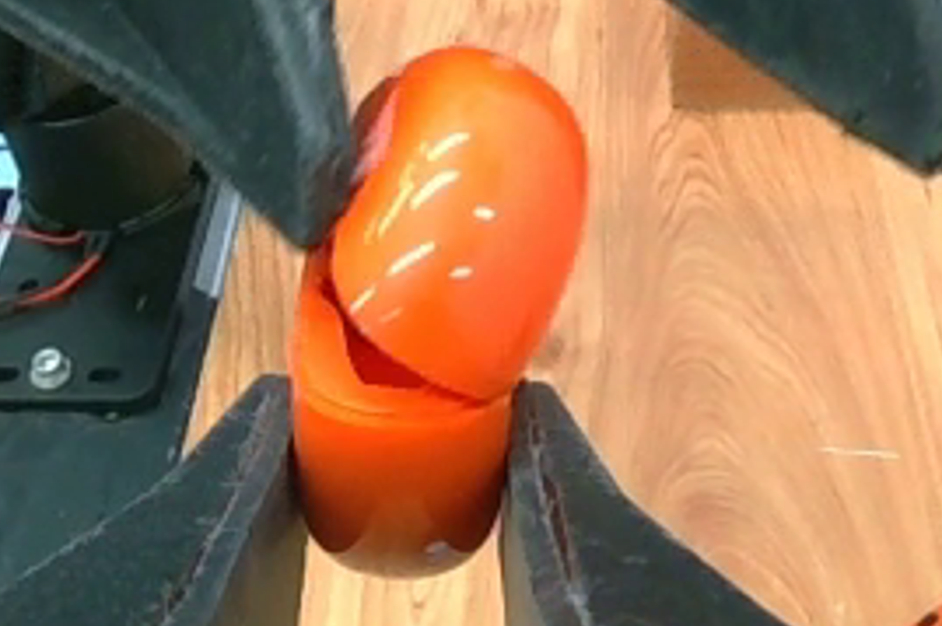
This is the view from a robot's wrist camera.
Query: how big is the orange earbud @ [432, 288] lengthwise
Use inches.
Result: 1.9 in
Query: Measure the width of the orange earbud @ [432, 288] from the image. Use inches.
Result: 0.9 in
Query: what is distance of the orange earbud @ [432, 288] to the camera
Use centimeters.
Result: 11.5 cm
